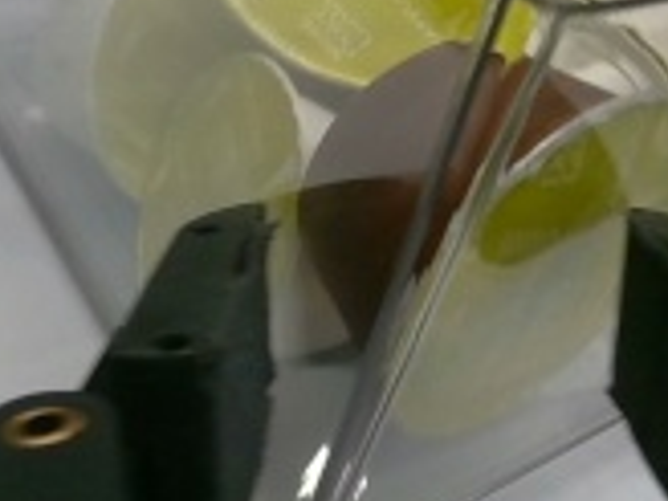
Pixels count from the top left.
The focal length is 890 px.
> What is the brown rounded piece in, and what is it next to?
The brown piece is in the clear plastic container, next to yellowish rounded pieces.
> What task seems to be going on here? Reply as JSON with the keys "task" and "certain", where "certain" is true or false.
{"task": "handling a clear container of thin rounded pieces with a gripper", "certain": false}
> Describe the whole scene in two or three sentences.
A close, slightly blurry view shows a clear plastic container with several thin, rounded pieces in it, some yellowish and see-through and one brown. Black gripper parts reach in from the left and right edges. The surface around the container is pale grey.
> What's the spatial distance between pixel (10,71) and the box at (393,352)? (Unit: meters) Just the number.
0.134
